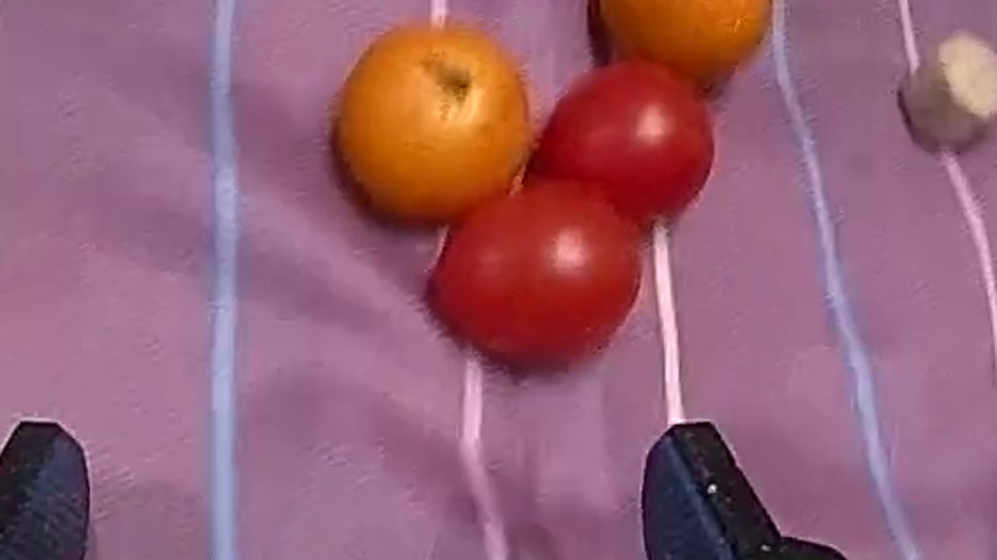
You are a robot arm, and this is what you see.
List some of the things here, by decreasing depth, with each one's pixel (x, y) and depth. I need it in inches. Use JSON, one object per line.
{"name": "red tomato", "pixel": [640, 134], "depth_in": 7.3}
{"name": "orange fruit", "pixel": [432, 124], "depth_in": 7.0}
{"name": "red tomato", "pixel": [543, 272], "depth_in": 6.8}

